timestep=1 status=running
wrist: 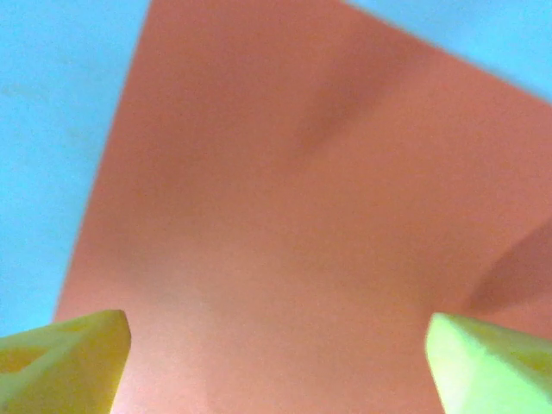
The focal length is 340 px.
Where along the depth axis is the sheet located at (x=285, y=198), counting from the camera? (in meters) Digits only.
0.093

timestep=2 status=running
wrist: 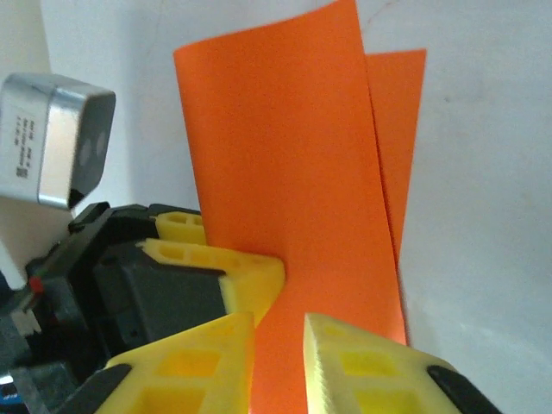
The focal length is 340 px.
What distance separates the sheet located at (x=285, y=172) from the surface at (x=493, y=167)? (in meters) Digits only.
0.078

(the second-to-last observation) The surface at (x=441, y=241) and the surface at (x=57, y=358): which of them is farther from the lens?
surface at (x=441, y=241)

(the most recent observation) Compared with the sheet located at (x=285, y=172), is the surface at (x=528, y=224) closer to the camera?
Yes.

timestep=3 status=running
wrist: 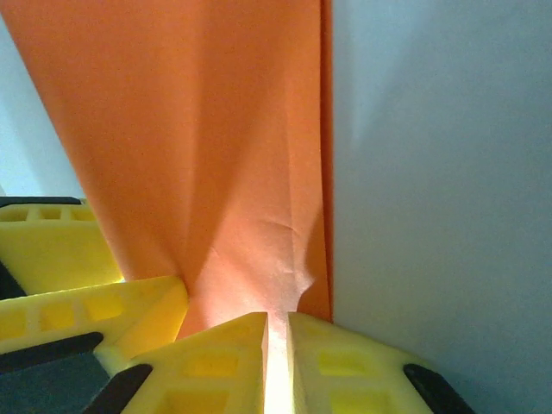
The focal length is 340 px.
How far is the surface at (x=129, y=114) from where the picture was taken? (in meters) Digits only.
0.096

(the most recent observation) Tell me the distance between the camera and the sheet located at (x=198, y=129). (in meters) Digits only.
0.084

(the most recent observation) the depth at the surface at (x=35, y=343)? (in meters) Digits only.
0.083

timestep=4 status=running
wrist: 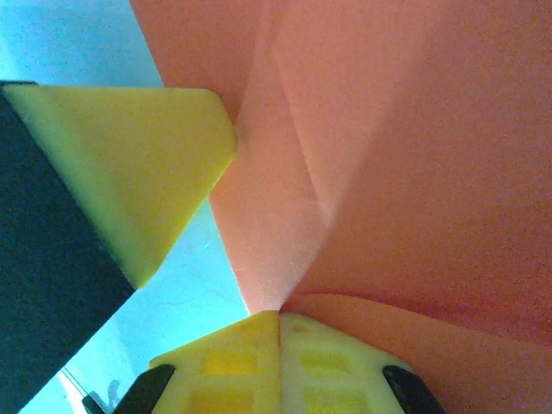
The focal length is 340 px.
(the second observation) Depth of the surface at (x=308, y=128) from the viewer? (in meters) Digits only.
0.140

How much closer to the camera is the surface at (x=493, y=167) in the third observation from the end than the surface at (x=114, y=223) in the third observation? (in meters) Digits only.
0.026

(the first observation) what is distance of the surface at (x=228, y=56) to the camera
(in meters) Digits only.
0.085

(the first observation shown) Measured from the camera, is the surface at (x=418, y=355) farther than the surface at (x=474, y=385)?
Yes.

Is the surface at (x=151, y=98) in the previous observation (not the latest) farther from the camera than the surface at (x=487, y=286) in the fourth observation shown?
Yes.

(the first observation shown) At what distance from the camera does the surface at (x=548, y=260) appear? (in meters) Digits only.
0.088

